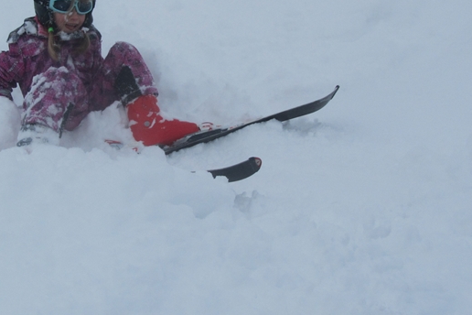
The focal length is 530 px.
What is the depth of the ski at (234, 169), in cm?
308.0
